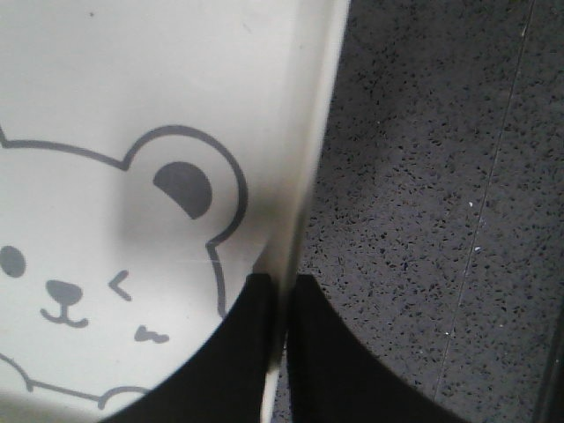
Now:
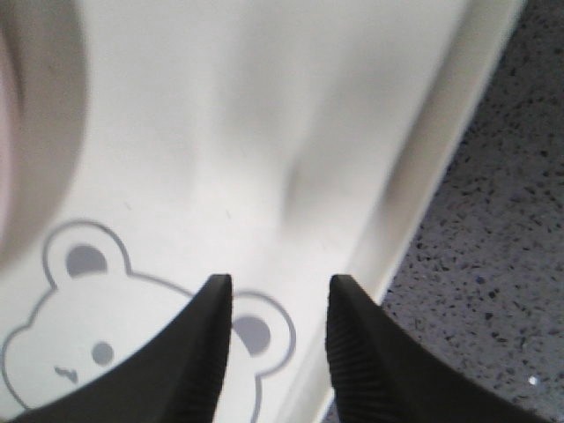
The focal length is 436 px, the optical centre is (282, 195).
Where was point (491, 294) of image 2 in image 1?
[382, 236]
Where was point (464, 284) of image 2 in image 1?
[366, 231]
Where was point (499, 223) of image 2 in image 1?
[381, 191]
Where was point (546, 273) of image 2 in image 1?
[413, 220]
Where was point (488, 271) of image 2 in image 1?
[379, 222]
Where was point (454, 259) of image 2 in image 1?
[358, 216]
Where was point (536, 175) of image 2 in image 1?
[399, 161]
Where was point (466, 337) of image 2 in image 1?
[370, 266]
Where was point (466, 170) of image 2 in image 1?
[359, 160]
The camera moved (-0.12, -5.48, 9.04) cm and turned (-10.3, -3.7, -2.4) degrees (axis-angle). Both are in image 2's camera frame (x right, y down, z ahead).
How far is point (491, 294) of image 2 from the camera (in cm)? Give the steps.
Same point in image 1: (382, 236)
Lens distortion: small
Without the rotation = (382, 236) rotated by (10.3, 3.7, 2.4) degrees = (412, 162)
Parallax in y = 162 - 294 = -132 px
Pixels from centre = 162 - 195 = -33 px
Depth = (focal length * move down - pixels from centre * move ahead) / parallax = (436 * (-5.48) - (-33) * 9.04) / (-132) = (-2389.28 - (-298.32)) / (-132) = -2090.96 / (-132) = 15.8 cm
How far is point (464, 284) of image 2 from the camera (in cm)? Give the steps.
Same point in image 1: (366, 231)
Lens distortion: small
Without the rotation = (366, 231) rotated by (10.3, 3.7, 2.4) degrees = (396, 157)
Parallax in y = 157 - 284 = -127 px
Pixels from centre = 157 - 195 = -38 px
Depth = (focal length * move down - pixels from centre * move ahead) / parallax = (436 * (-5.48) - (-38) * 9.04) / (-127) = (-2389.28 - (-343.52)) / (-127) = -2045.76 / (-127) = 16.1 cm
